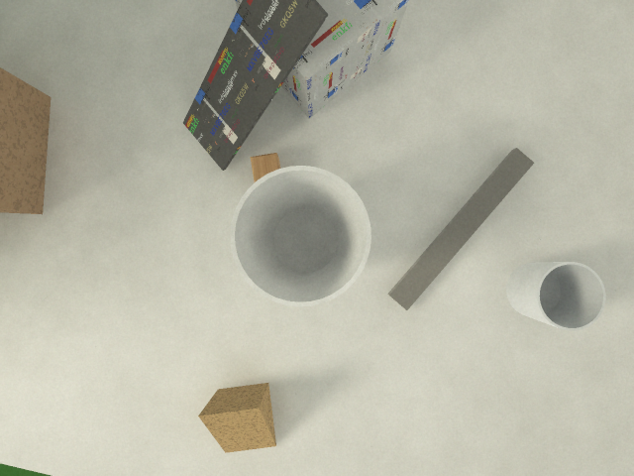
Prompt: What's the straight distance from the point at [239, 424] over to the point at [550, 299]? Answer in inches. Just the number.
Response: 11.2

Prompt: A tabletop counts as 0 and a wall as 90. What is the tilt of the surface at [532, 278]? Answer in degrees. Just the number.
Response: 88

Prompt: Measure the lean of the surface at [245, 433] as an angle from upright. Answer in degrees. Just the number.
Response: 42

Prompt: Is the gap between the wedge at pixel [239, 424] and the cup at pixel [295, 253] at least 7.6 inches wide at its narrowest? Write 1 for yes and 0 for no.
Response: 0

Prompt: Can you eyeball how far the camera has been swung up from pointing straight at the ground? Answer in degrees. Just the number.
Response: 2

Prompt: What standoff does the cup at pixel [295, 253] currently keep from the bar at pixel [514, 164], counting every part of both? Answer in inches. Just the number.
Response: 2.1

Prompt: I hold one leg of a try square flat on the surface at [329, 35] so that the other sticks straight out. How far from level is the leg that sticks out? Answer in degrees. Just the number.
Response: 90

